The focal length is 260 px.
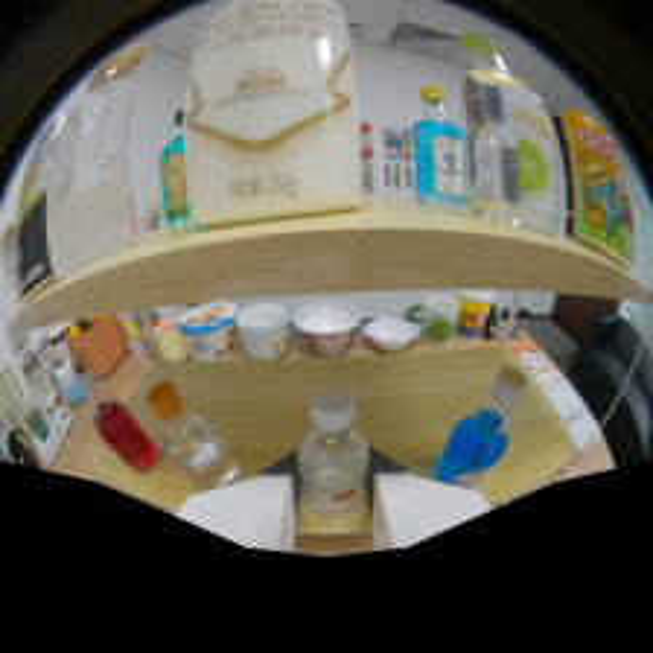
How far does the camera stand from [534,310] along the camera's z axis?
202.9cm

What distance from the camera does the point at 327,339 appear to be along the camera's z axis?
49.7 cm

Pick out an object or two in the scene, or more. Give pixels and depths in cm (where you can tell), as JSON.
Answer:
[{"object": "clear container", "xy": [91, 167]}, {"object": "desk", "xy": [263, 383], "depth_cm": 25.8}, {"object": "yellow packet", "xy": [599, 182]}, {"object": "orange cap", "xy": [164, 400], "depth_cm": 10.3}, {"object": "white bag", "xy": [272, 109]}, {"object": "shelf", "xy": [322, 249], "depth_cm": 3.8}]

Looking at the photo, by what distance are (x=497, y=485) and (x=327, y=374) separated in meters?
0.199

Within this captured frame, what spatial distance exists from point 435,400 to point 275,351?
1.244 ft

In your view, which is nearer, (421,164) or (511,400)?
(511,400)

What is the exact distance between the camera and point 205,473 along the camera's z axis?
119 millimetres

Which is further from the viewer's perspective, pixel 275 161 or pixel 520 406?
pixel 520 406

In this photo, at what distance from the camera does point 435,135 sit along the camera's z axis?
4.51 inches

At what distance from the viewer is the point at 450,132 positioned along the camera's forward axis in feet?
0.359

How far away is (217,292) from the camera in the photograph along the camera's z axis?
1.64 inches

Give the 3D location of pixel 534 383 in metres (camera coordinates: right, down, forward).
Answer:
(0.243, 0.064, 0.216)

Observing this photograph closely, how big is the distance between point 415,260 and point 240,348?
585 mm

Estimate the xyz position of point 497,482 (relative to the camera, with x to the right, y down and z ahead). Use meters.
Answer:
(0.130, 0.118, 0.132)

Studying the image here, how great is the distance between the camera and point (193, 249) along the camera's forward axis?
0.123ft

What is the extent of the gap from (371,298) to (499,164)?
1927 millimetres

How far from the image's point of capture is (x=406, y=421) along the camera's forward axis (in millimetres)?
203

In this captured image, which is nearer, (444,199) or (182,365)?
(444,199)
